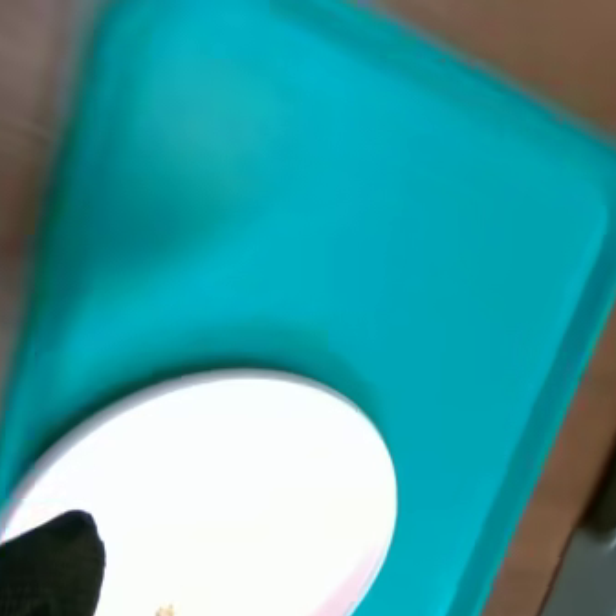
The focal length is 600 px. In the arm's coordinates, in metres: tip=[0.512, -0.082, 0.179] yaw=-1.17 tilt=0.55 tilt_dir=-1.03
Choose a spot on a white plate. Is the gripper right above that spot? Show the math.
White plate: at (230, 473)
Where the gripper would land: (152, 269)
Gap right in the image: about 0.022 m
Gap up in the image: about -0.103 m
Image right, in the arm's axes = (cos(yaw), sin(yaw)) = (cos(-1.17), sin(-1.17)) = (0.390, -0.921)
Image up, in the arm's axes = (-sin(yaw), cos(yaw)) = (0.921, 0.390)
Move = gap right * image right + gap up * image up = 0.022 * (0.390, -0.921) + (-0.103) * (0.921, 0.390) = (-0.086, -0.060) m
New position = tip + move = (0.512, -0.082) + (-0.086, -0.060) = (0.426, -0.142) m
Length of the move = sqrt((-0.086)^2 + (-0.060)^2) = 0.105 m
Lined up (within 0.02 m)? 0.105 >= 0.02, so no
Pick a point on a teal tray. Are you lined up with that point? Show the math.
Teal tray: at (336, 219)
Where the gripper would land: (152, 269)
Gap right in the image: about 0.083 m
Gap up in the image: about 0.013 m
Image right, in the arm's axes = (cos(yaw), sin(yaw)) = (cos(-1.17), sin(-1.17)) = (0.390, -0.921)
Image up, in the arm's axes = (-sin(yaw), cos(yaw)) = (0.921, 0.390)
Move = gap right * image right + gap up * image up = 0.083 * (0.390, -0.921) + 0.013 * (0.921, 0.390) = (0.044, -0.071) m
New position = tip + move = (0.512, -0.082) + (0.044, -0.071) = (0.556, -0.153) m
Length of the move = sqrt(0.044^2 + (-0.071)^2) = 0.084 m
Lined up (within 0.02 m)? 0.084 >= 0.02, so no
